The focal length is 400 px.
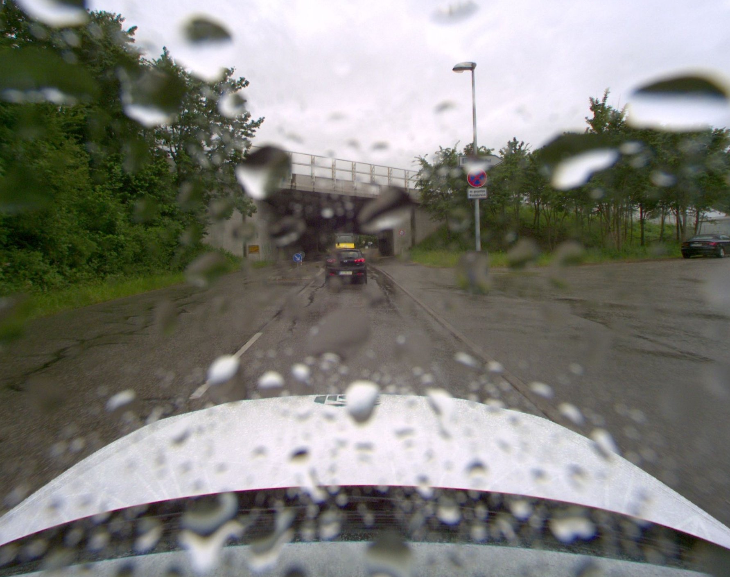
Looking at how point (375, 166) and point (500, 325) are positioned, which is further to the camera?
point (375, 166)

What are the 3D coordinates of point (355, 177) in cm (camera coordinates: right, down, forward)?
(-115, -1204, 4219)

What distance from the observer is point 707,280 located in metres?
13.3

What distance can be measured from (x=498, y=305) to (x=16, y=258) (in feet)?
39.8

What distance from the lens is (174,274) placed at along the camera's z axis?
20.6 metres

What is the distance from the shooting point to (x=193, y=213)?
21.4 m

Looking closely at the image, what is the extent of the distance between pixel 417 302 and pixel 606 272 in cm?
1074

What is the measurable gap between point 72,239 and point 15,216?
7.60 ft

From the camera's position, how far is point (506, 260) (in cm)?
2458

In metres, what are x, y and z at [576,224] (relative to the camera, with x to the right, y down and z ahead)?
(30.04, -9.38, 58.35)

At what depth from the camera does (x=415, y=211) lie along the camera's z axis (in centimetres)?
4898

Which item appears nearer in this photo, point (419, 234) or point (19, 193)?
point (19, 193)

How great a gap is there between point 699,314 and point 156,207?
1966 cm

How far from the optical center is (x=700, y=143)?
29.3 m

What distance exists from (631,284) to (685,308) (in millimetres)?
4271

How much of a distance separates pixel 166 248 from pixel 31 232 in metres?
7.73

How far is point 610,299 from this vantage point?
34.7 ft

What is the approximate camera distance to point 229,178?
1134 inches

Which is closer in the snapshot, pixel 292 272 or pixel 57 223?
pixel 57 223

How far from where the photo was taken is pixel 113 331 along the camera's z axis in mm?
7407

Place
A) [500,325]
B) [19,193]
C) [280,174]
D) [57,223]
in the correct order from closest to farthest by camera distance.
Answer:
[500,325], [19,193], [57,223], [280,174]

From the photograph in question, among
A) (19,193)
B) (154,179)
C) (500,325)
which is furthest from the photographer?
(154,179)

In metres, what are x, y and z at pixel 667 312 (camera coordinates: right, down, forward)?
(6.05, 0.43, 8.50)
